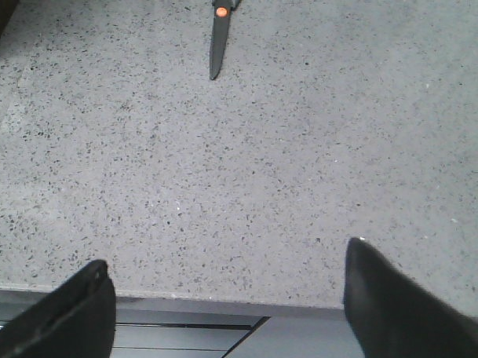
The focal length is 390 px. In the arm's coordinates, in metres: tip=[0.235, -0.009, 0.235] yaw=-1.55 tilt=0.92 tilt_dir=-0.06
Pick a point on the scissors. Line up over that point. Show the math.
Scissors: pixel (222, 27)
Spot straight below the gripper: (211, 352)
Offset right in the image ≈ 0.008 m
Offset up in the image ≈ 0.280 m
Image right, in the arm's axes = (cos(yaw), sin(yaw)) = (cos(-1.55), sin(-1.55)) = (0.021, -1.000)
Image up, in the arm's axes = (-sin(yaw), cos(yaw)) = (1.000, 0.021)
Move = offset right × image right + offset up × image up = 0.008 × (0.021, -1.000) + 0.280 × (1.000, 0.021) = (0.280, -0.002) m
Goal = tip + move = (0.235, -0.009) + (0.280, -0.002) = (0.515, -0.011) m
Distance to move = √(0.280² + (-0.002)²) = 0.280 m
Already lined up (within 0.02 m)? 0.280 ≥ 0.02, so no
